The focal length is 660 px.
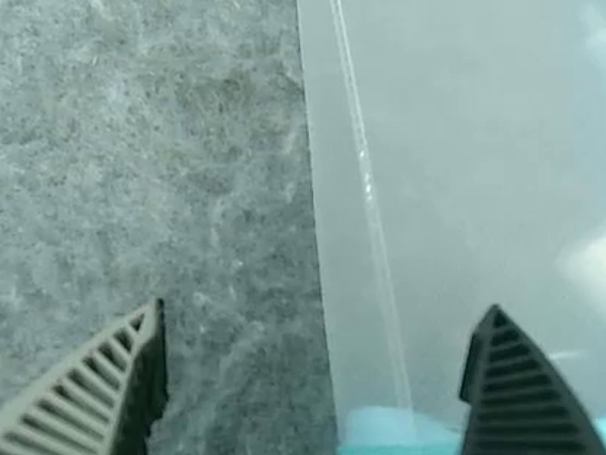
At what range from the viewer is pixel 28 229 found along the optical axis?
0.148 meters

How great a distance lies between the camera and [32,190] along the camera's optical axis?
0.495 feet

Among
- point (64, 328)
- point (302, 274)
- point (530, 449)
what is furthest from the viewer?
point (302, 274)

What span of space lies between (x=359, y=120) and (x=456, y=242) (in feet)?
0.138

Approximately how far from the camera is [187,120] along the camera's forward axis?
0.168 meters

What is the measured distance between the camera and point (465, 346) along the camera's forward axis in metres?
0.169

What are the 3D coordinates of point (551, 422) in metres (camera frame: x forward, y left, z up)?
(0.097, -0.035, -0.028)

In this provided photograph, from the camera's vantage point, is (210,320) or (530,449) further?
(210,320)

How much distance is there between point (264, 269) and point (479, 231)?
0.200 ft

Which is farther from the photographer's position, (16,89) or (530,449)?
(16,89)

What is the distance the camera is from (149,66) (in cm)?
17.0

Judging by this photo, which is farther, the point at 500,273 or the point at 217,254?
the point at 500,273

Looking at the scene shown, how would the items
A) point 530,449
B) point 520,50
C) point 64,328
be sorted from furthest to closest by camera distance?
point 520,50 > point 64,328 > point 530,449

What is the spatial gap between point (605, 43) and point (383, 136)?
0.088 metres

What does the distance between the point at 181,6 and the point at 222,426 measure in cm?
11.1

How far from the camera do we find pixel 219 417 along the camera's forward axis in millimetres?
146

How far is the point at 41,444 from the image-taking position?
0.088 m

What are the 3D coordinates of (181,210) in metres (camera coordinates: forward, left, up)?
(0.159, 0.030, 0.004)

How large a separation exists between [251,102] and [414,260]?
0.059m

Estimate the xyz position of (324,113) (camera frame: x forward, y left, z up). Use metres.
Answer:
(0.180, -0.006, 0.031)

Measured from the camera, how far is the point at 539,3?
21.6 centimetres

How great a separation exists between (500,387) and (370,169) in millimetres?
84

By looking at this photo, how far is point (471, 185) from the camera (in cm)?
18.5
